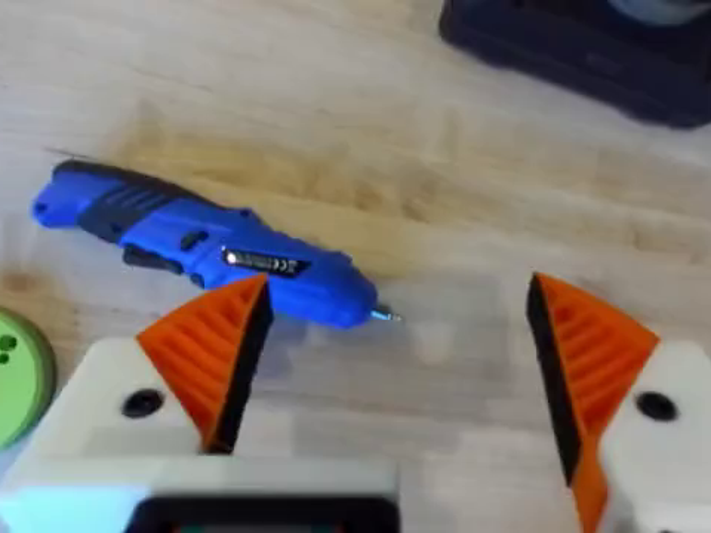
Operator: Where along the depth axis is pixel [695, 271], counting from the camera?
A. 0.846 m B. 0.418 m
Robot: B
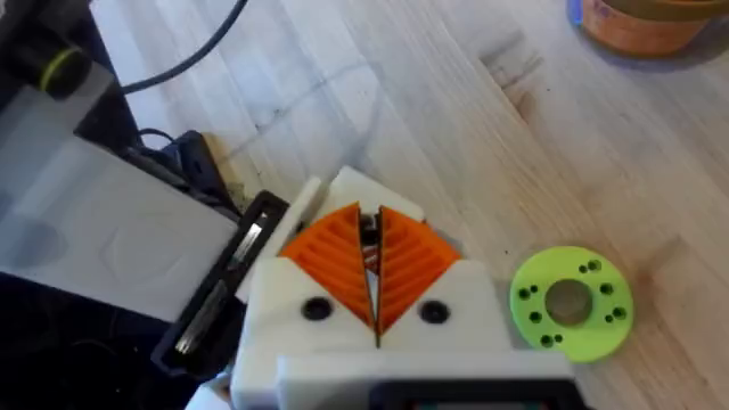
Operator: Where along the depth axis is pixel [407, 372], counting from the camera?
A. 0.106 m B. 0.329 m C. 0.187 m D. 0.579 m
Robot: A
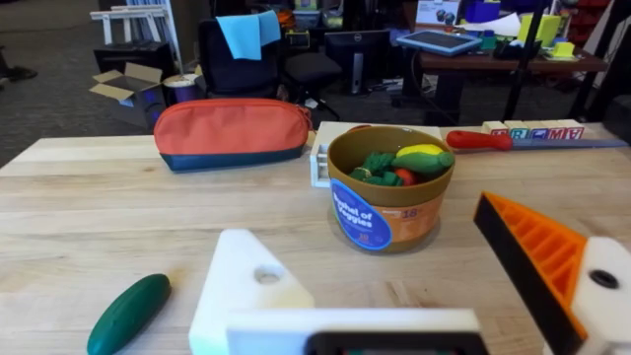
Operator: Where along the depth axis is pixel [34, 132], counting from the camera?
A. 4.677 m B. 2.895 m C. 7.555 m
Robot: B
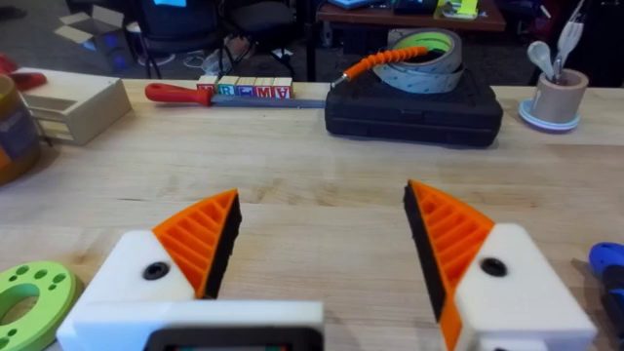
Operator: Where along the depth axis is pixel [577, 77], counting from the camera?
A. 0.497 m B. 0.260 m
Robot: A
